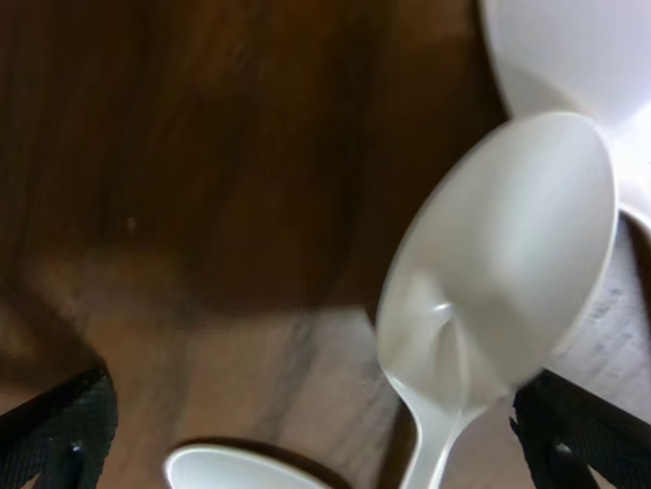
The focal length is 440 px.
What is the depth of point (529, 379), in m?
0.090
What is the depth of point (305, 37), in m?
0.065
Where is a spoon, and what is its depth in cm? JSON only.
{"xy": [502, 258], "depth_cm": 8.0}
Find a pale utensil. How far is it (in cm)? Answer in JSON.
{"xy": [628, 61], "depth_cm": 6.8}
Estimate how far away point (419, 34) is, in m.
0.066
